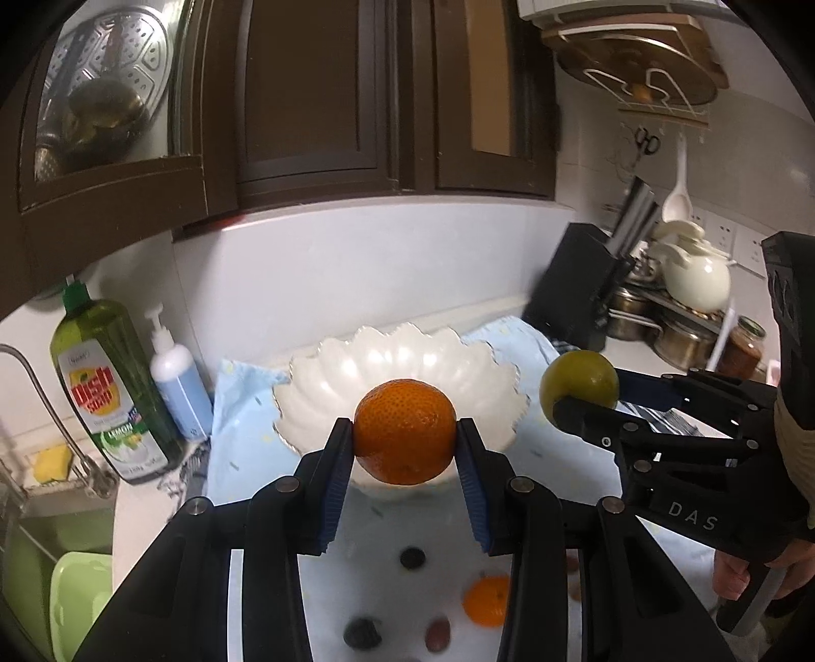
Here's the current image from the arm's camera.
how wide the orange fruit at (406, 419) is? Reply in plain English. Edge to edge, the orange fruit at (406, 419) spans 3.8 centimeters.
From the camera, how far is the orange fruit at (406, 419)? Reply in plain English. The z-distance from the camera to the orange fruit at (406, 419) is 10.8 centimeters.
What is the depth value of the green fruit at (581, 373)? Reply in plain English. From the lens, the green fruit at (581, 373) is about 14.5 centimeters away.
